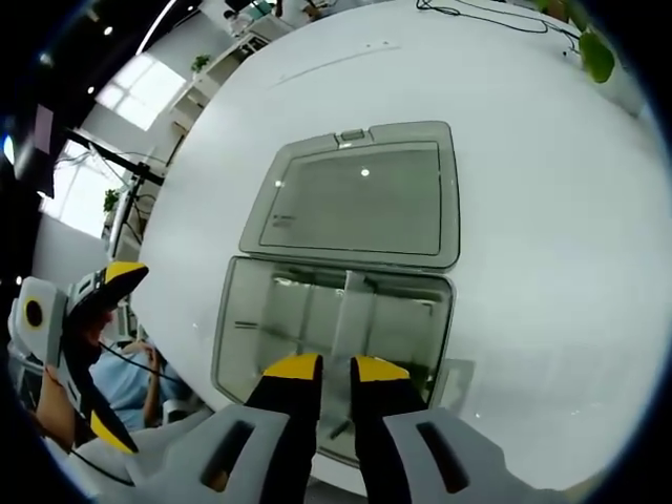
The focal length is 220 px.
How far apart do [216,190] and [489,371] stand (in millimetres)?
394

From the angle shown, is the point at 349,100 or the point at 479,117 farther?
the point at 349,100

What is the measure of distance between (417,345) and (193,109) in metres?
4.95

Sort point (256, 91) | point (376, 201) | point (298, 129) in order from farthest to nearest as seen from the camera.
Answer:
point (256, 91), point (298, 129), point (376, 201)

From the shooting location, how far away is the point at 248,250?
0.17m

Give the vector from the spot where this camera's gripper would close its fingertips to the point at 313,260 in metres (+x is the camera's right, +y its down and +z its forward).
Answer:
(-0.018, -0.059, 0.011)

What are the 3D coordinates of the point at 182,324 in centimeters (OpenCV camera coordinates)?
(-23.1, 10.2, 26.4)

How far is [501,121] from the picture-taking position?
13.5 centimetres

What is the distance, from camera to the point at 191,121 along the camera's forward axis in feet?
9.90

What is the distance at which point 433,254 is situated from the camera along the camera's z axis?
0.11 meters

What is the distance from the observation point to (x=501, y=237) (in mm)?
121

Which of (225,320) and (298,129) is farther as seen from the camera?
(298,129)

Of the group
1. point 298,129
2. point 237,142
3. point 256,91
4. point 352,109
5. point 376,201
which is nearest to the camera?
point 376,201

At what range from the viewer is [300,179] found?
0.606 ft

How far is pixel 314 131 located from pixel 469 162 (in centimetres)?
17.7

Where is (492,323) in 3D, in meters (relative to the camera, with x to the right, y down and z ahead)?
(0.100, 0.043, 0.111)

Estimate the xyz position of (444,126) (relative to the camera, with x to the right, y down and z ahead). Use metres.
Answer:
(0.079, -0.096, 0.128)

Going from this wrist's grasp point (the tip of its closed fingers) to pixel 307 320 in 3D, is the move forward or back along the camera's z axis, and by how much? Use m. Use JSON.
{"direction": "forward", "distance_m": 0.046}

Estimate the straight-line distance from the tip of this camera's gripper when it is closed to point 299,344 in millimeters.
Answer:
56

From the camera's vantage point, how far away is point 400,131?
148 millimetres

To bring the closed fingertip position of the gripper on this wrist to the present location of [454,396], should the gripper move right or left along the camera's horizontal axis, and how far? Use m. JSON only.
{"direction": "right", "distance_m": 0.051}

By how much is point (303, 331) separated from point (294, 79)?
43.1 centimetres

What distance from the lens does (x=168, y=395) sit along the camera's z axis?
0.65 metres

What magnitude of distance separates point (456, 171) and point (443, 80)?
0.565ft

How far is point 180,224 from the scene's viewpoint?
350 millimetres

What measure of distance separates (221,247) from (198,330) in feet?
0.38

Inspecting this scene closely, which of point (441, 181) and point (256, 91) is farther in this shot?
point (256, 91)
